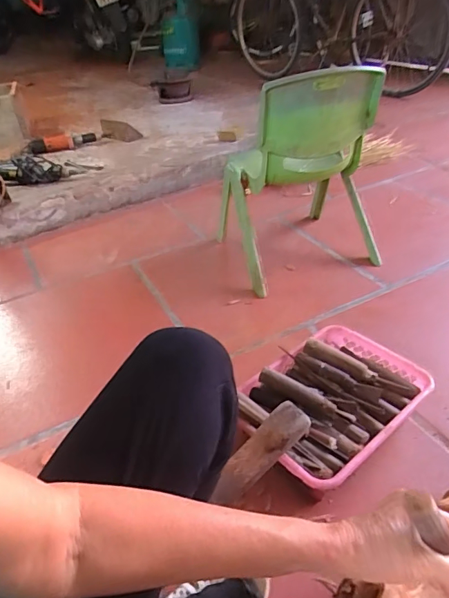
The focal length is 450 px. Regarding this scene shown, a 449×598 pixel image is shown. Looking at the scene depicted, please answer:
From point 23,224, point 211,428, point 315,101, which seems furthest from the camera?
point 23,224

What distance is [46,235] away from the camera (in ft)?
4.97

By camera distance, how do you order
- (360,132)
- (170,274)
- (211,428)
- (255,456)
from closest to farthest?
1. (211,428)
2. (255,456)
3. (360,132)
4. (170,274)

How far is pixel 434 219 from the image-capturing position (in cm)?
142.5

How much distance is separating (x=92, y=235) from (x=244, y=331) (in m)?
0.71

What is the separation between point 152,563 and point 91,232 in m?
1.32

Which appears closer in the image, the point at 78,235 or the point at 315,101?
the point at 315,101

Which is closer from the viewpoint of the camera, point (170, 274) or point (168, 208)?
point (170, 274)

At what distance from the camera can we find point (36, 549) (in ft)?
0.95

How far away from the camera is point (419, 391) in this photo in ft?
2.55

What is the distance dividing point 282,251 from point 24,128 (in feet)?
4.82

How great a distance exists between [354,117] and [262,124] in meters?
0.22

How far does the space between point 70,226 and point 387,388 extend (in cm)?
116.4

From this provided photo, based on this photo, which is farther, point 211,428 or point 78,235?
point 78,235

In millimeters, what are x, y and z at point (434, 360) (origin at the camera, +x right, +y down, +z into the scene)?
(433, 126, 930)

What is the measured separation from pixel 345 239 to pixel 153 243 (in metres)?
0.65

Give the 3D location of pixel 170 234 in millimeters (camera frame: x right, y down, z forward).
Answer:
(-174, -210, 1471)

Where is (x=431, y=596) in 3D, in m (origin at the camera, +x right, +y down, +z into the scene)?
(0.200, 0.288, 0.437)

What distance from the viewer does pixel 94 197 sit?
1.56 meters

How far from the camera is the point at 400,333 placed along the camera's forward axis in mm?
998

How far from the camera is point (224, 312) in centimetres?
113.0

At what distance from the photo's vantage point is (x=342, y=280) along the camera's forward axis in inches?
46.49

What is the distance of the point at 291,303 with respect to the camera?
1116 mm
